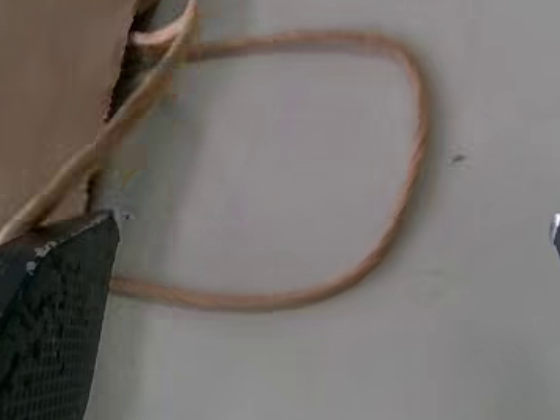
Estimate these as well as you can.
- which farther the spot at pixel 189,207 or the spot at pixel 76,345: spot at pixel 189,207
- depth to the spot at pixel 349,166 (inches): 6.1
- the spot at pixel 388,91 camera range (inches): 6.2
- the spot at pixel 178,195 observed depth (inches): 6.7
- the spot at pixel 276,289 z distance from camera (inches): 5.9
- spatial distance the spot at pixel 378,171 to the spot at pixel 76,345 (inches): 3.6
